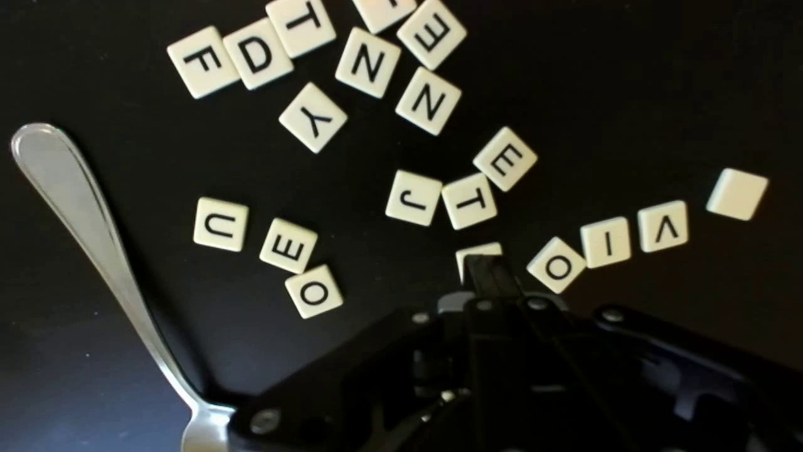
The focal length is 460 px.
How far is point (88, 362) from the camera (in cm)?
19.8
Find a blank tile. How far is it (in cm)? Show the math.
Pixel: (738, 194)
Edges: (727, 217), (747, 173)
Span in the image = √((747 - 727)² + (217 - 173)²) = 48 px
Physical span ≈ 1.9 cm
Distance = focal length · physical span / span in the image = 460 · 1.9 / 48 = 18.2 cm
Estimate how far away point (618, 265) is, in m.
0.199
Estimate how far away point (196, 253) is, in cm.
18.6
